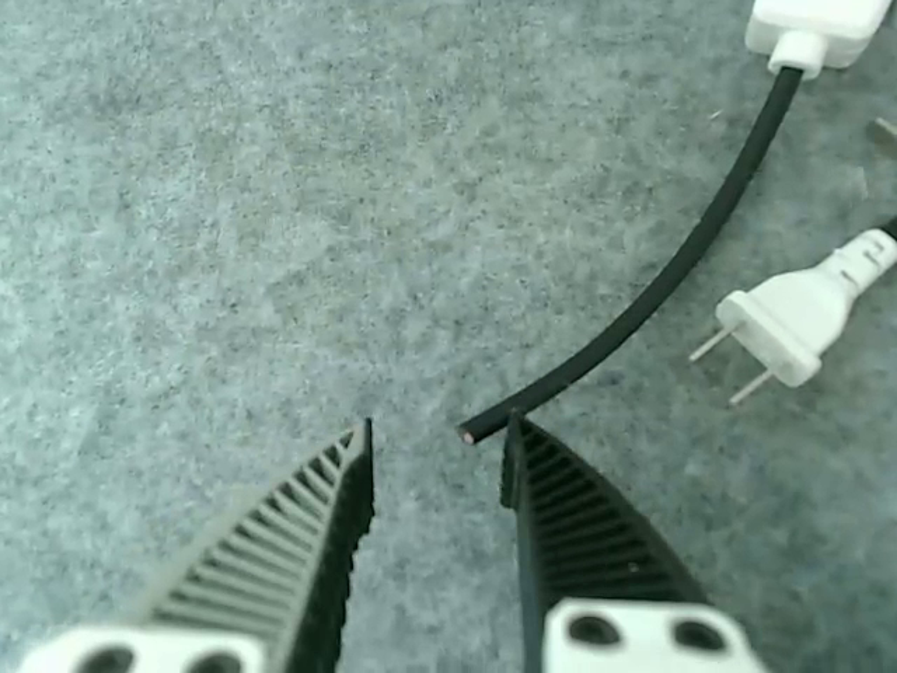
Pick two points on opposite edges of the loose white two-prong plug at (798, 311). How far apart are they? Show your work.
Actual size ≈ 2.1 cm
Opposite edges: (781, 274), (821, 361)
Size in the image = √((821 - 781)² + (361 - 274)²) = 96 px
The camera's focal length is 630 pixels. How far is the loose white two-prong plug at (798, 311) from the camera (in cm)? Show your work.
Distance from the camera = focal length · actual size / size in the image = 630 · 2.1 / 96 = 13.8 cm
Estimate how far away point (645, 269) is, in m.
0.160
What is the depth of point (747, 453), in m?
0.145
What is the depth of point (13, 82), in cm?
21.5
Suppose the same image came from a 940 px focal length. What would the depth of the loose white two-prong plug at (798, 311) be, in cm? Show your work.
Distance from the camera = focal length · actual size / size in the image = 940 · 2.1 / 96 = 20.6 cm
